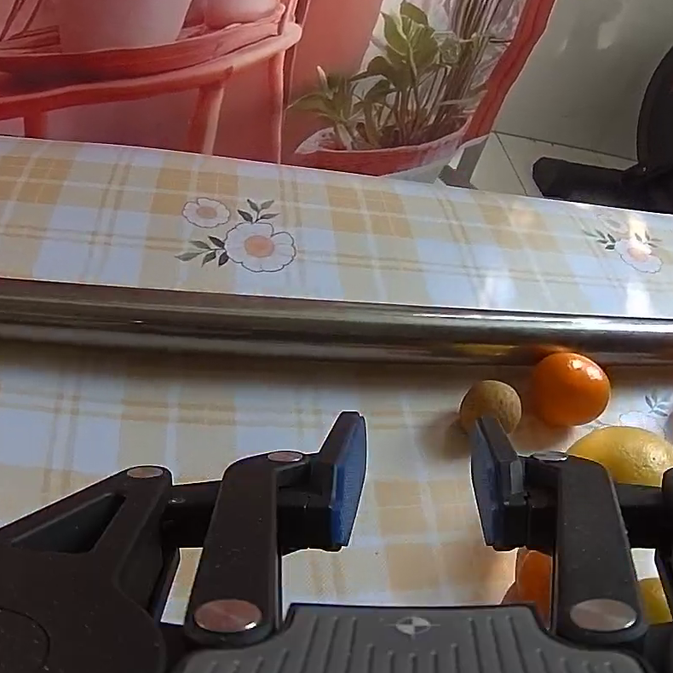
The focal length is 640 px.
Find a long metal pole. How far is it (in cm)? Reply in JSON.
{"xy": [306, 330], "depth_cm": 27.7}
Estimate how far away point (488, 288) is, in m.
0.371
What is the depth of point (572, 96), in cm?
150.3
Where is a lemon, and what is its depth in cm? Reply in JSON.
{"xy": [637, 456], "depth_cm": 24.1}
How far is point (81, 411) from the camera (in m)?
0.237
